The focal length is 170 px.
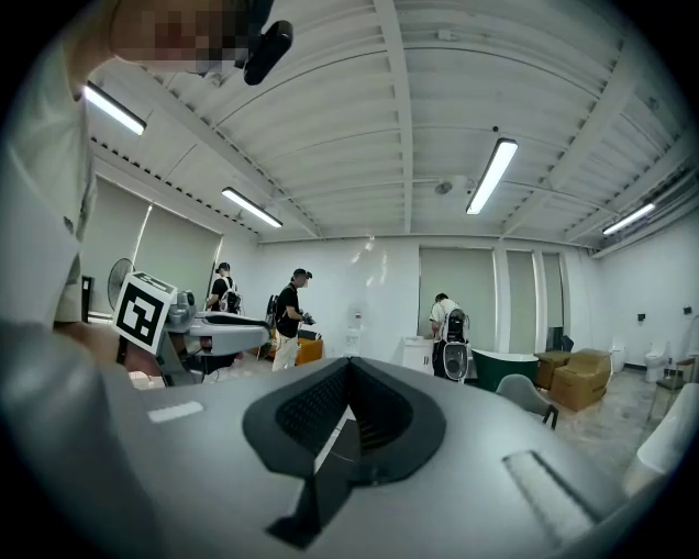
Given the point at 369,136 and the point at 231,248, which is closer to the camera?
the point at 369,136

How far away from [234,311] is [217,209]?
88.52 inches

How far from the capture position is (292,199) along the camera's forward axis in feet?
8.175

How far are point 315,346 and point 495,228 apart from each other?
13.128 feet

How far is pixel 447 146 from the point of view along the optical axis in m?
1.236

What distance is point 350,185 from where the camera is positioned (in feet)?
6.619

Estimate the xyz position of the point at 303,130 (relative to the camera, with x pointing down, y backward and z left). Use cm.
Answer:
(-146.1, -126.1, 45.0)

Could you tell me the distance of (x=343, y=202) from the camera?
2509 mm

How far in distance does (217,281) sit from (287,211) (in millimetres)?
1615

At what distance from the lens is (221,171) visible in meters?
1.764

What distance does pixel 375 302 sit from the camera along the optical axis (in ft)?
9.997

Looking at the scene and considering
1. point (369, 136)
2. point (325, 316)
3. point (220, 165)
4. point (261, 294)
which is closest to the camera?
point (369, 136)

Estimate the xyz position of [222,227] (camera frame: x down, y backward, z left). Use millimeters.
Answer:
(-1211, -3269, 2999)

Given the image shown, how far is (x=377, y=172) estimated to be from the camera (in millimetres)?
1800

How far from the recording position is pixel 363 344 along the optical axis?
294.5cm

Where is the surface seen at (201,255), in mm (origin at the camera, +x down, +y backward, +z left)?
(-530, -2978, 3308)

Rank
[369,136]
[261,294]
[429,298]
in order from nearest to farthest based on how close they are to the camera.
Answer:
[369,136], [429,298], [261,294]

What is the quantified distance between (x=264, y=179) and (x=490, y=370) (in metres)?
4.282

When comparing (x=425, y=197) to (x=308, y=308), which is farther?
(x=308, y=308)

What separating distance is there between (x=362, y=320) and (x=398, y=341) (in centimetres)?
75.9

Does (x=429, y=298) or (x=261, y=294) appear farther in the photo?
(x=261, y=294)

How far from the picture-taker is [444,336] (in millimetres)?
1829

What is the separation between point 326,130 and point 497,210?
267.8cm
